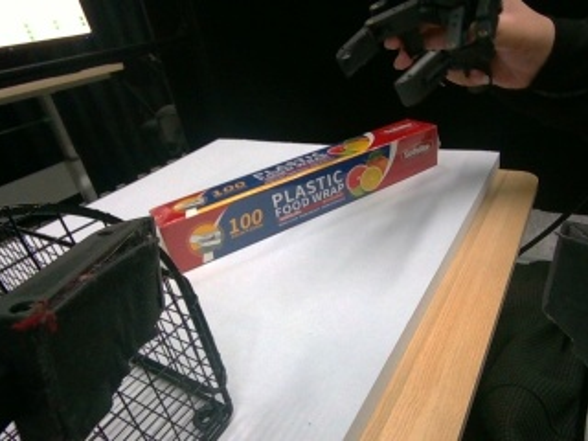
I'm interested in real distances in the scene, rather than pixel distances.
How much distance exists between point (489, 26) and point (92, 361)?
13.03 inches

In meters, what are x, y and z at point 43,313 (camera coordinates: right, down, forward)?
(-0.036, 0.013, 0.059)

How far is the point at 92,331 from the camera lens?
2.72 inches

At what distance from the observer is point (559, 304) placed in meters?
0.081

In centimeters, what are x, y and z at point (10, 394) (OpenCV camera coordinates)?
(-4.1, 2.5, 5.9)

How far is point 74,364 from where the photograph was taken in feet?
0.212

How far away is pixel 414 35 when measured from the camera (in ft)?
1.152

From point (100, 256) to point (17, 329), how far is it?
0.019 m

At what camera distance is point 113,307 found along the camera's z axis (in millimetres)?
74

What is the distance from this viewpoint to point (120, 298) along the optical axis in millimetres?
77

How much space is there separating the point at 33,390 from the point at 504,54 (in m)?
0.392

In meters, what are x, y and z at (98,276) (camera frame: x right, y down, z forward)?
(-0.034, 0.010, 0.070)

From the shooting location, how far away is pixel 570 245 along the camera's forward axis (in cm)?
7.7

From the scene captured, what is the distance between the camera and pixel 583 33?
1.059 ft

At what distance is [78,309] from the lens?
0.065 metres
